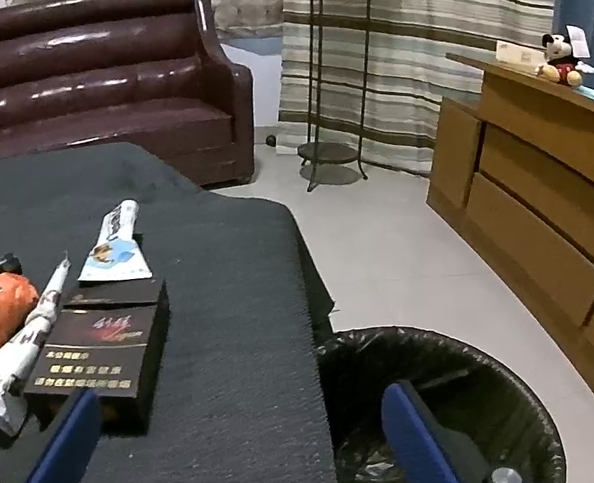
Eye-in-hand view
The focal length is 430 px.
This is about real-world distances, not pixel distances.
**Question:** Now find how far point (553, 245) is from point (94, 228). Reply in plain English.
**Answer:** Point (94, 228) and point (553, 245) sit about 114.8 centimetres from each other.

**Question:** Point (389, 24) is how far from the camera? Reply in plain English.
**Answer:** Point (389, 24) lies at roughly 182.6 centimetres from the camera.

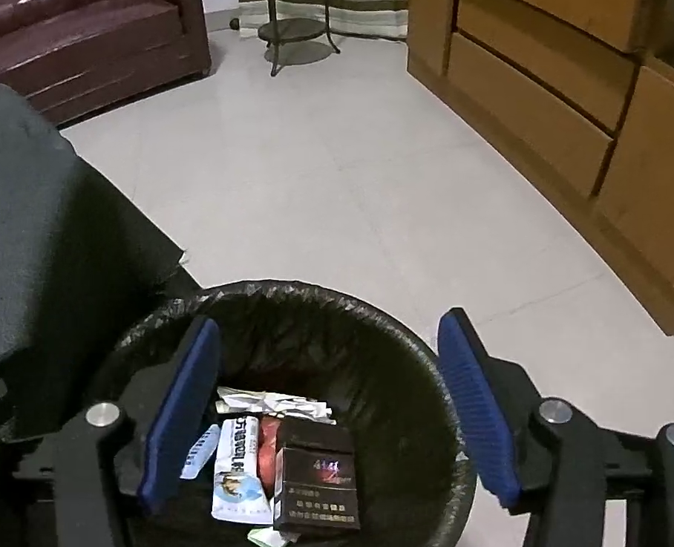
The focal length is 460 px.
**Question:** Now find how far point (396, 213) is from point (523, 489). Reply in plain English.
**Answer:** Point (523, 489) and point (396, 213) sit about 104.8 centimetres from each other.

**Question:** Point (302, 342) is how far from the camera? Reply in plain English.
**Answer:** Point (302, 342) lies at roughly 33.8 centimetres from the camera.

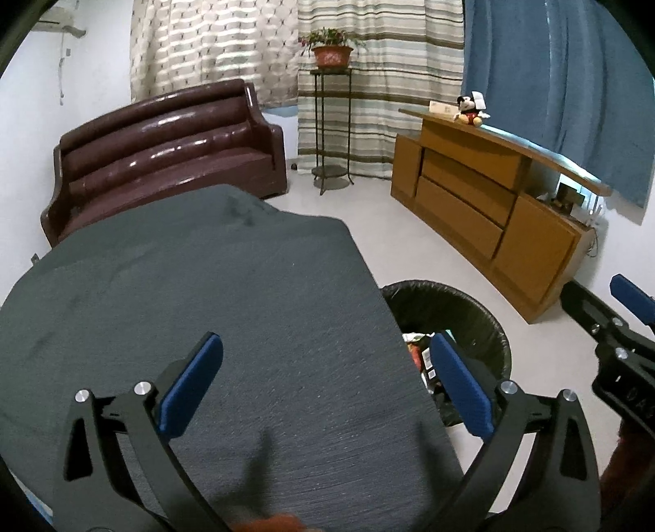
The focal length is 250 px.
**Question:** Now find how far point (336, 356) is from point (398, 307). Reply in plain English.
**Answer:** Point (398, 307) and point (336, 356) sit about 23.6 centimetres from each other.

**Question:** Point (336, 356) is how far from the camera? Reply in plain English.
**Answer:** Point (336, 356) lies at roughly 19.1 centimetres from the camera.

